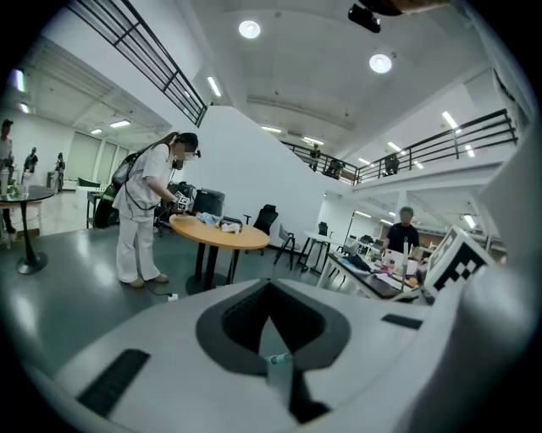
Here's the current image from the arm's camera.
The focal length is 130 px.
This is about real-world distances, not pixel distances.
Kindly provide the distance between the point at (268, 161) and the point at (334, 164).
About 2.44 m.
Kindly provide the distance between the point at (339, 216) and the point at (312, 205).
About 1.65 m.
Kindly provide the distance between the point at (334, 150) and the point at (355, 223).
About 2.67 m.
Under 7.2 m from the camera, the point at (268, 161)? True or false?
True.
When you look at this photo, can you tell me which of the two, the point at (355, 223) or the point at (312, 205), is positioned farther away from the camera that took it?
The point at (355, 223).
